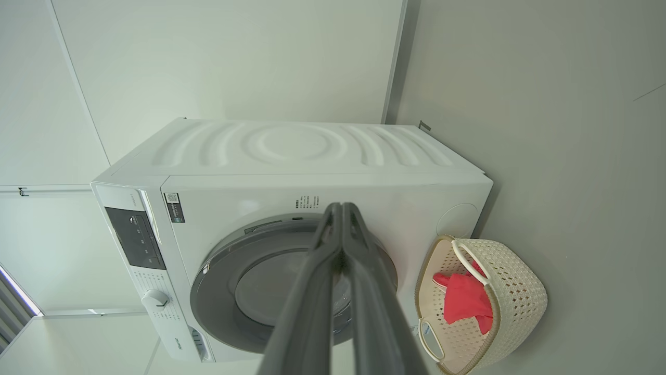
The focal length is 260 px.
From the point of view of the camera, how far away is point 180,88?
2.858ft

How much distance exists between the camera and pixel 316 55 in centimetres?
91.4

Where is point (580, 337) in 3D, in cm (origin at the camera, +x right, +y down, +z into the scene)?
(36.8, 19.2, 35.8)

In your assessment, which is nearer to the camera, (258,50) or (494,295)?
(494,295)

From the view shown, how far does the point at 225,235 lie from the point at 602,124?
585mm

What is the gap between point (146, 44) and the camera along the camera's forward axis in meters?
0.787

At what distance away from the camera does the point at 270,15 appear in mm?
819

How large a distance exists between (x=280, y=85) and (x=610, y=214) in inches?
37.61

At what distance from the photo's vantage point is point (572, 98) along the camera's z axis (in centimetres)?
36.2

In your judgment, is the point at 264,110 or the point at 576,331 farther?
the point at 264,110

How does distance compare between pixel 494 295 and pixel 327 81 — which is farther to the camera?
pixel 327 81

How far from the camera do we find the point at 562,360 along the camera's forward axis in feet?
1.257

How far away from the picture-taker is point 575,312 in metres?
0.366

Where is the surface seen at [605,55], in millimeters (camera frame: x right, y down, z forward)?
(362, -202, 314)

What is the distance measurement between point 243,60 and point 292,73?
0.561 ft

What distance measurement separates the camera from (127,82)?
83.2 cm

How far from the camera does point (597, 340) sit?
0.336 m

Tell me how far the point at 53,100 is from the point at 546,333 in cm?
145.7

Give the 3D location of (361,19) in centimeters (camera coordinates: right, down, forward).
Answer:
(10.1, -66.1, 87.9)

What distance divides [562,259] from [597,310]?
0.267ft

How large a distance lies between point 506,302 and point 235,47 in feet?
3.330
